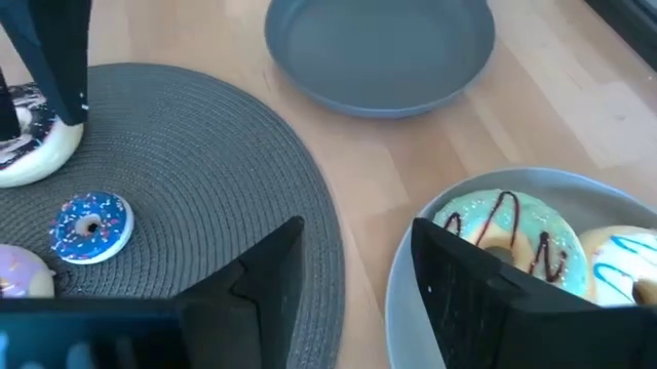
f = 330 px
- Does reaching the mint donut @ <504, 243> mean moving the hand left or right?
- right
- Would a 0.1 m advance of the TCP along its approach vector fall short of the mint donut @ <504, 243>?
- no
- I'm the arm. In my wrist camera, how far is the mint donut @ <504, 243> above or below where I'm pointing?
- down: 0.041 m
